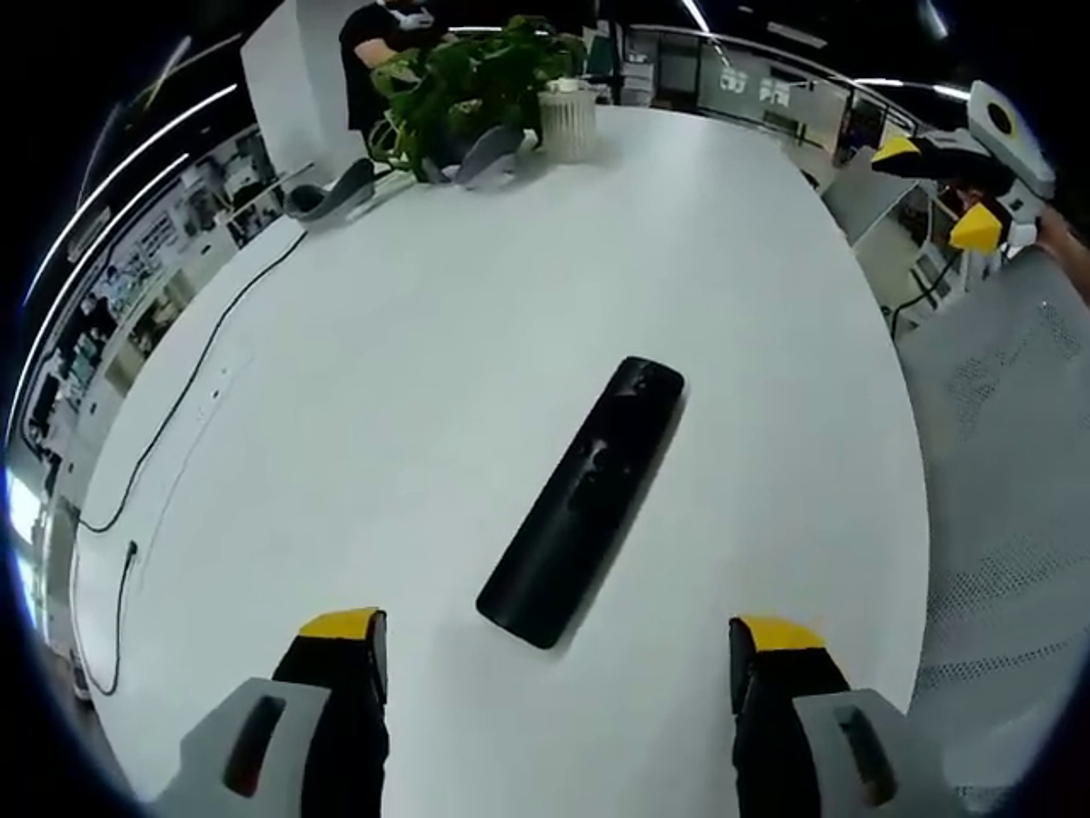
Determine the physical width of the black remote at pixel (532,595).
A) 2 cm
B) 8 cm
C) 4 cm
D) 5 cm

C)

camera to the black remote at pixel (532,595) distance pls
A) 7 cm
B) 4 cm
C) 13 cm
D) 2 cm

C)

